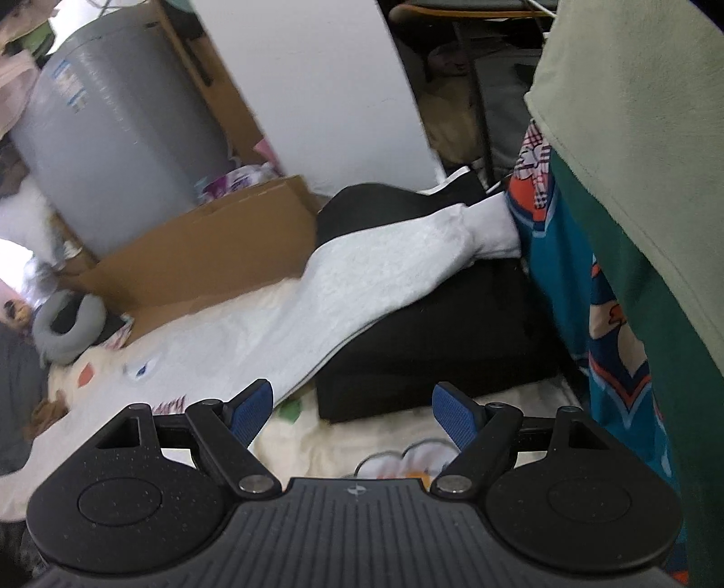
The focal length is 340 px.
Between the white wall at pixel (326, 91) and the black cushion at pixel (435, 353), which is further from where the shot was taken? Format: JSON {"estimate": "white wall"}
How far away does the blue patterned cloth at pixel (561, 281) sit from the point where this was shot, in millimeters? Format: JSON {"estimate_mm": 284}
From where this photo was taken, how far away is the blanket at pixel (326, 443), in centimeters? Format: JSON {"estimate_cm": 40.1}
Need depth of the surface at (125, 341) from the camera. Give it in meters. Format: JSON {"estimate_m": 0.827}
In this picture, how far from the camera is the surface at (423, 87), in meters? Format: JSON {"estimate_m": 0.728}
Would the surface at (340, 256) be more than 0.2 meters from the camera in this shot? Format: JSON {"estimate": true}
